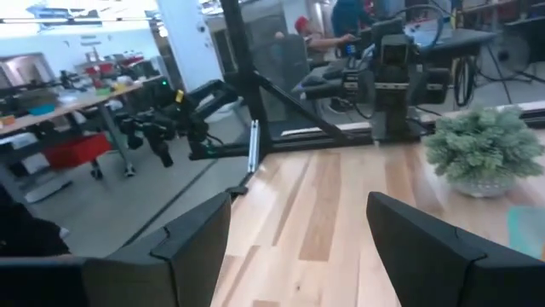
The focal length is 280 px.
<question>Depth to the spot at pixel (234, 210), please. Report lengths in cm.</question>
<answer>59.3cm</answer>
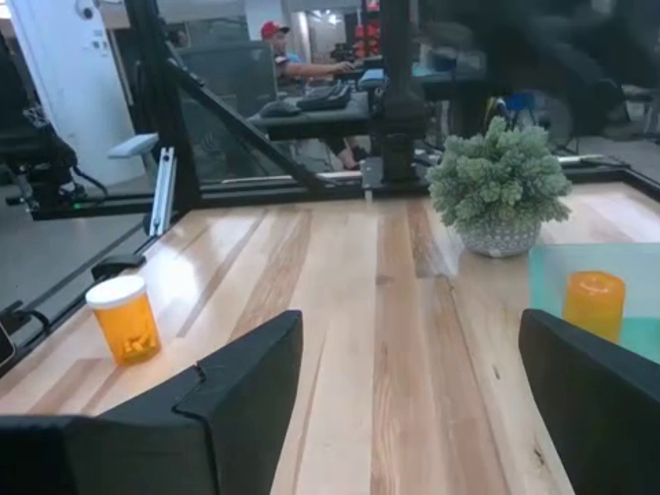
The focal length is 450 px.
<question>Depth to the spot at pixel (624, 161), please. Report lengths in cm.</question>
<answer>73.9cm</answer>
